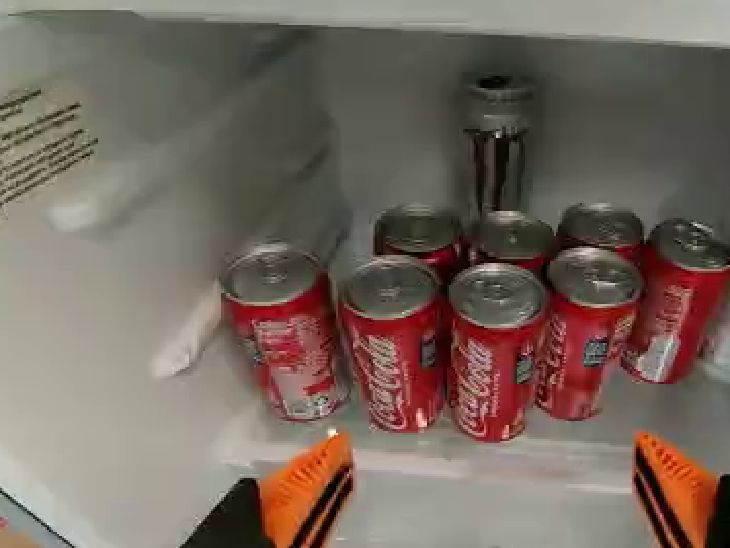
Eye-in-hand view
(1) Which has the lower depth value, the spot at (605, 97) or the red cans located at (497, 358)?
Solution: red cans located at (497, 358)
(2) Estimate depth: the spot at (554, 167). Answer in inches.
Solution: 16.9
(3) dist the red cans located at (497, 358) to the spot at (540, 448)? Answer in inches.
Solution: 3.4
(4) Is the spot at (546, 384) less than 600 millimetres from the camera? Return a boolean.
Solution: true
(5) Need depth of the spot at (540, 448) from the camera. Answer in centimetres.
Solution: 28.5
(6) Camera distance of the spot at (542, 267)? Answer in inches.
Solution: 11.3
